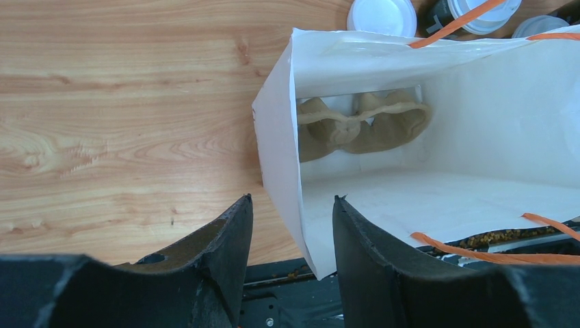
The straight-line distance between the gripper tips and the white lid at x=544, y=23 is 40.8 cm.
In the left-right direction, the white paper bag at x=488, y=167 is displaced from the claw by 18.2 cm to the right.
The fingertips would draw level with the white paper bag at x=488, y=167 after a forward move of 9.2 cm.
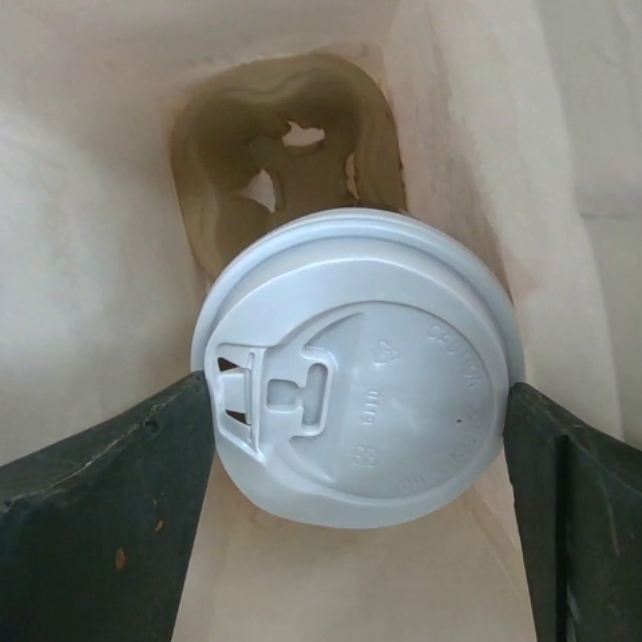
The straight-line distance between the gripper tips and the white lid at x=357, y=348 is 1.9 cm.
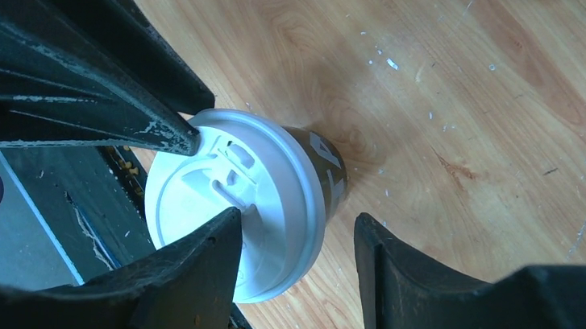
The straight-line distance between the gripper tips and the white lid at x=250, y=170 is 3.1 cm.
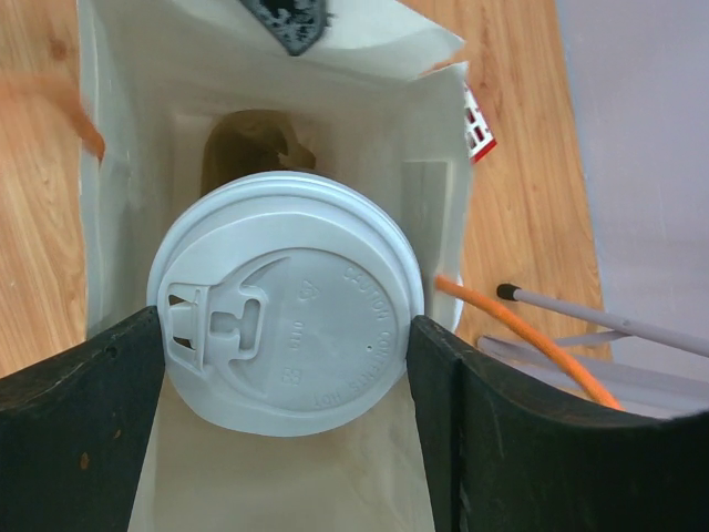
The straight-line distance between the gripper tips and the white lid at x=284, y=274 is 2.2 cm.
